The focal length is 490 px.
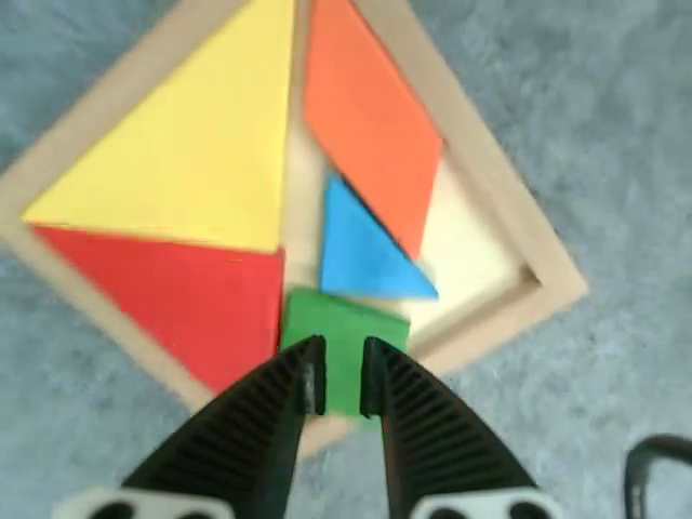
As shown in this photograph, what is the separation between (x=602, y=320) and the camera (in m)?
0.152

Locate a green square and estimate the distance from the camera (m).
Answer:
[346,325], 0.143 m

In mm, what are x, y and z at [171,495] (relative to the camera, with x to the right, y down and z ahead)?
(-29, 36, 75)

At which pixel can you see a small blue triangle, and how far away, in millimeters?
[362,254], 133 millimeters

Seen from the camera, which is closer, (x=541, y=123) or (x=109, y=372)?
(x=541, y=123)

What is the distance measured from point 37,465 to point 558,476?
189 millimetres

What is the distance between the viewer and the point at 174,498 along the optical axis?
0.073 metres

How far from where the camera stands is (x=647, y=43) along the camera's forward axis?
12.0 cm

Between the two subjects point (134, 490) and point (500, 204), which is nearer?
point (134, 490)

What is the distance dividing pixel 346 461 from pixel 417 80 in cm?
13.1

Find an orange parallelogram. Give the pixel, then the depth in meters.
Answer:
(373, 120), 0.119 meters

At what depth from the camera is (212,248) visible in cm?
13.3

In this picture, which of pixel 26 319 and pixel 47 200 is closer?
pixel 47 200

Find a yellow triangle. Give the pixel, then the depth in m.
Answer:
(207,151), 0.122 m

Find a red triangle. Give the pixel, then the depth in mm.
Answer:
(185, 304), 141 mm

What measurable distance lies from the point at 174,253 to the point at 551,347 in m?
0.118

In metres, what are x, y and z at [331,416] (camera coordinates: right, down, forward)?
(-0.009, 0.051, 0.158)

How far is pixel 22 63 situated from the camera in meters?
0.123

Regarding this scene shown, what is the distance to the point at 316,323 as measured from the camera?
0.143 meters

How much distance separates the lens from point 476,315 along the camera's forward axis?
0.484 ft

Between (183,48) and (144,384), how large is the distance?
0.353 feet

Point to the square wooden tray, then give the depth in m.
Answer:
(508, 216), 0.131 m

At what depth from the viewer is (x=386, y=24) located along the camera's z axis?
0.110 metres
